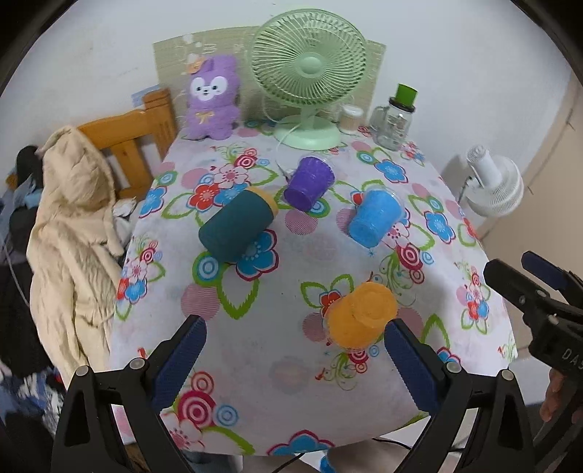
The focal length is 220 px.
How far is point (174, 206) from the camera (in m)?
0.36
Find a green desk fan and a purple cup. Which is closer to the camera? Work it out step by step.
Green desk fan: at (309, 76), depth ≈ 29.2 cm
Purple cup: at (309, 183), depth ≈ 33.3 cm
Compare the depths: 29.2 < 33.3
Closer: green desk fan
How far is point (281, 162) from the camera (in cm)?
44.2
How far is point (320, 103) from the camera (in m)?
0.37
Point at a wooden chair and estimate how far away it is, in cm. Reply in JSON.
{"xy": [135, 131], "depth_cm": 44.0}
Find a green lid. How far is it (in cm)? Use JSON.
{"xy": [406, 95], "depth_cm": 38.9}
